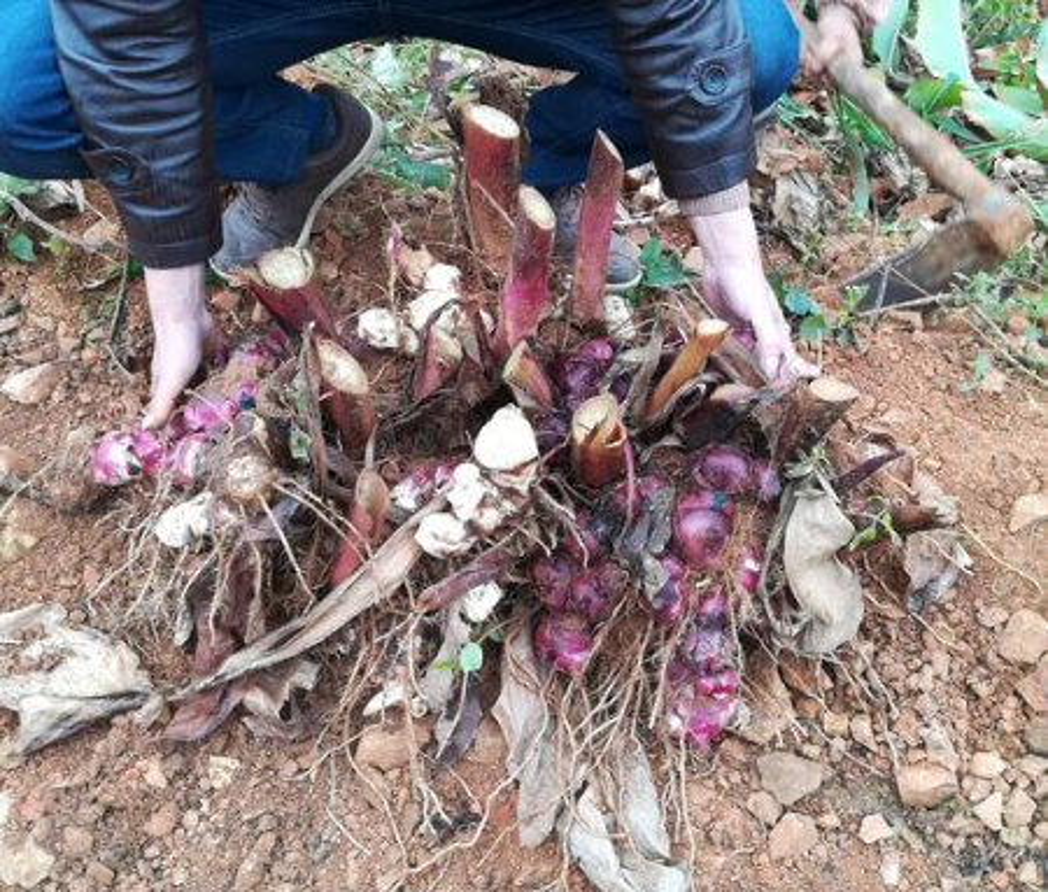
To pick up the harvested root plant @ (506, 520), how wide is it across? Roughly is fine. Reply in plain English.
About 0.7 m.
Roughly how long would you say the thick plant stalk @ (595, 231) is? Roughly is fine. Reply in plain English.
0.2 m or so.
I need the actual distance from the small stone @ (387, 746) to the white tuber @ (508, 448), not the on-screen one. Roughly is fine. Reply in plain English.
roughly 0.3 m
